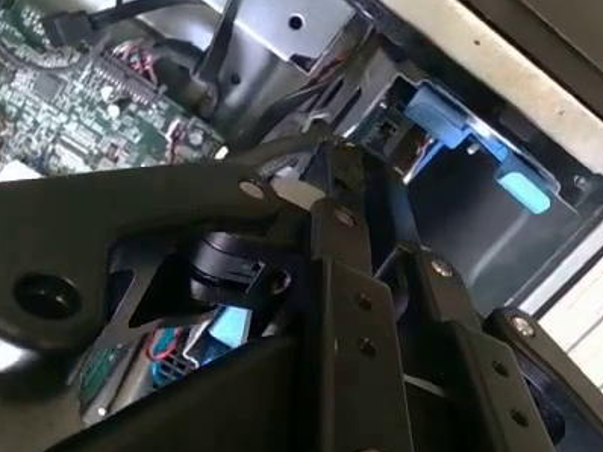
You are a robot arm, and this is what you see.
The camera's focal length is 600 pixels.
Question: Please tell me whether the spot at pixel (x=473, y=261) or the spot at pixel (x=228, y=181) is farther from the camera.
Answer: spot at pixel (x=473, y=261)

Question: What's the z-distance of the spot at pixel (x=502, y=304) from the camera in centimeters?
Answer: 17.9

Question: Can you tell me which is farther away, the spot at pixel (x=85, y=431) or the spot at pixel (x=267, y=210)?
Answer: spot at pixel (x=267, y=210)

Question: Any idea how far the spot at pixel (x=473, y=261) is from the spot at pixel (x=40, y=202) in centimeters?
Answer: 16.5

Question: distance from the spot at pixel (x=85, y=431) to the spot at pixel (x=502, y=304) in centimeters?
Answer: 14.2

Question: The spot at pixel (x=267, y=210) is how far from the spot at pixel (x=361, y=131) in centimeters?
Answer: 6.7

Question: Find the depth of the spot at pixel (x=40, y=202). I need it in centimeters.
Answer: 8.1

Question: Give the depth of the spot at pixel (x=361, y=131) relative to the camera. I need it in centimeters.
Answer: 16.7

